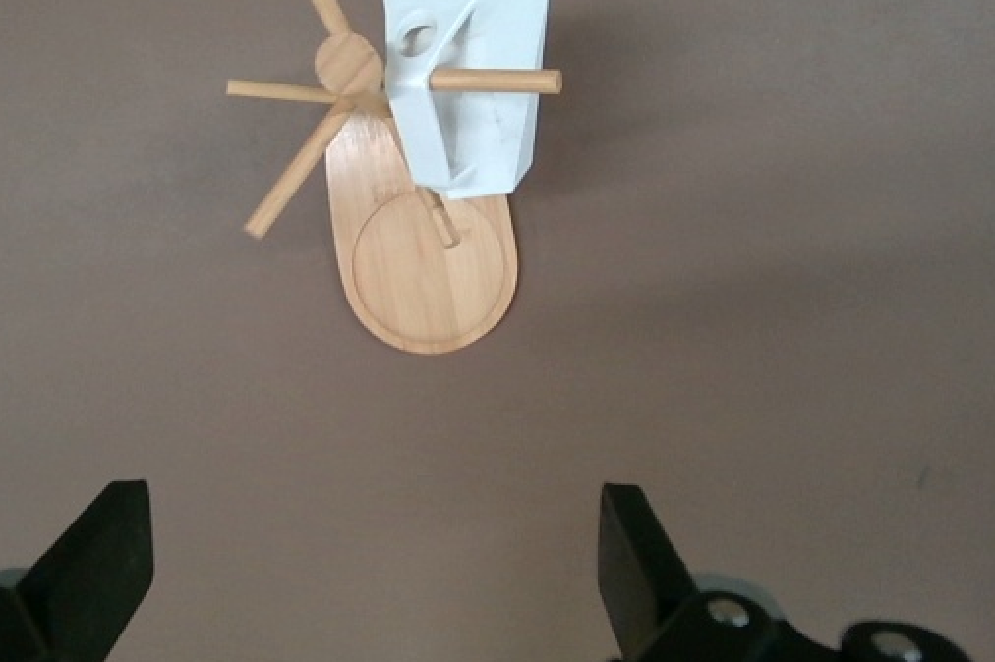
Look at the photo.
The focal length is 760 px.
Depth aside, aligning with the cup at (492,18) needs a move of 0.04 m to the right and 0.14 m up.
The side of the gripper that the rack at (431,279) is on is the right.
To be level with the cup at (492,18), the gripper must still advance 0.17 m.
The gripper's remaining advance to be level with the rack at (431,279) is 0.43 m.
